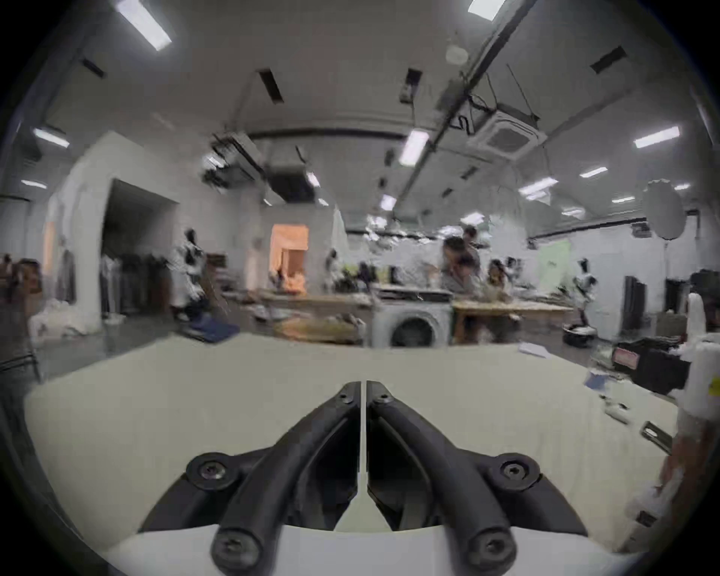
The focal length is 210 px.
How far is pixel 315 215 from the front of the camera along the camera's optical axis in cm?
623.5

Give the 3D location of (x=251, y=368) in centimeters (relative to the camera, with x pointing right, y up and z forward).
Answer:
(-37.2, -27.3, 64.0)

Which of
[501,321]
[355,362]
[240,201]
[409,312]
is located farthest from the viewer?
[240,201]

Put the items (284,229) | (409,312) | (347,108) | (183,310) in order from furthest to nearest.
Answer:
(284,229) > (347,108) > (183,310) > (409,312)

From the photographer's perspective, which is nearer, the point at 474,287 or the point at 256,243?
the point at 474,287

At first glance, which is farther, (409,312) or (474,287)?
(474,287)

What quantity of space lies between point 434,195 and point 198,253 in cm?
869.0

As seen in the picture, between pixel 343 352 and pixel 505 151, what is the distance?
4.08m

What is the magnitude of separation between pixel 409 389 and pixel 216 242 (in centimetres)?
609.2

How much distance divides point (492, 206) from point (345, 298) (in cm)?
696.9

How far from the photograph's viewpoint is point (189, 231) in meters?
2.76

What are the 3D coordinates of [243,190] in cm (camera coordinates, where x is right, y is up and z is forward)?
(-345.5, 292.4, 531.7)

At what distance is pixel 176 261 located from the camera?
2613 mm

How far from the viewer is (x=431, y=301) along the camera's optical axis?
4.935ft

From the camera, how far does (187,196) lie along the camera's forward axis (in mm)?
3551

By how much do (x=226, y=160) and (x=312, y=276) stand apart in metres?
4.13

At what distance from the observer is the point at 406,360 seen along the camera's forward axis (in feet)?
2.88

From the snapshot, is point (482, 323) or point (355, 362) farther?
point (482, 323)

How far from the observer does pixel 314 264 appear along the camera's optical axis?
6.31 meters

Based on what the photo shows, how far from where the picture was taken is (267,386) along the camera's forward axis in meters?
0.54

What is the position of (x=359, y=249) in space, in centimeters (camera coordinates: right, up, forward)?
(-3.5, 154.1, 839.2)

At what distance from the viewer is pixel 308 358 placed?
0.82 metres

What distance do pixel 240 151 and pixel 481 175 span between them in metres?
8.02
